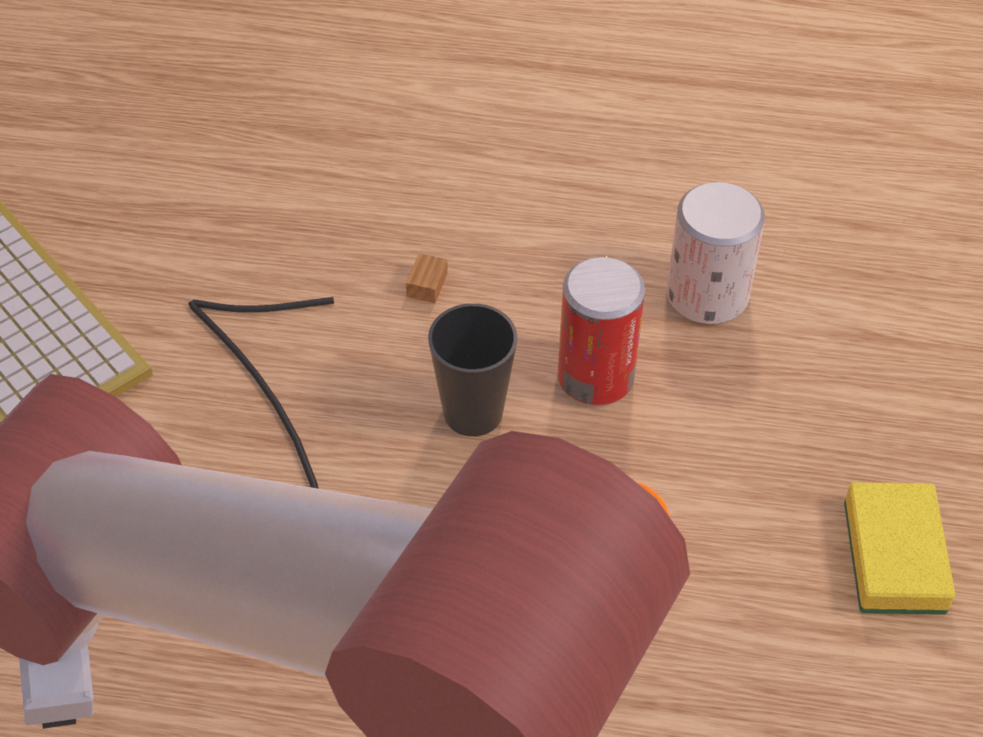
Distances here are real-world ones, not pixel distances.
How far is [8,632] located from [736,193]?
2.492 feet

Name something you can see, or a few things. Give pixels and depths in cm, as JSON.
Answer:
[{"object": "can", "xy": [714, 252], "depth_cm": 136.6}, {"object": "block", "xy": [427, 278], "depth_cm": 145.0}]

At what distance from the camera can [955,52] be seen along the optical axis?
5.480 ft

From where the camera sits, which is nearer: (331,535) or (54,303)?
(331,535)

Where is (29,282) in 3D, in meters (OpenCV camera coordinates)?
(-0.409, -0.076, 1.447)

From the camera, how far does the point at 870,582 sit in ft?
4.095

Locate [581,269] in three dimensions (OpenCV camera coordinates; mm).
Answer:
(72, -80, 1320)

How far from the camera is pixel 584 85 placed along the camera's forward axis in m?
1.636

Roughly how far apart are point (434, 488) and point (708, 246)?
305mm

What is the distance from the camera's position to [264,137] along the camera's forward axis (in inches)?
62.52

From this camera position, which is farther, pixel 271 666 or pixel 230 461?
pixel 230 461

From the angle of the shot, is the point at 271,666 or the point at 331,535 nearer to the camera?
the point at 331,535

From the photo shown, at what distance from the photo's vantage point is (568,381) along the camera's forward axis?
137.4cm

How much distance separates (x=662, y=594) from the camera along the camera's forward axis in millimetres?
657

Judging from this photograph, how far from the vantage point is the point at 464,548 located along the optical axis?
630mm

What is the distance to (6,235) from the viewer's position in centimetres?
148.2

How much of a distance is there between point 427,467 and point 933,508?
16.02 inches

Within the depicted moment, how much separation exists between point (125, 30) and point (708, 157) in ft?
2.012
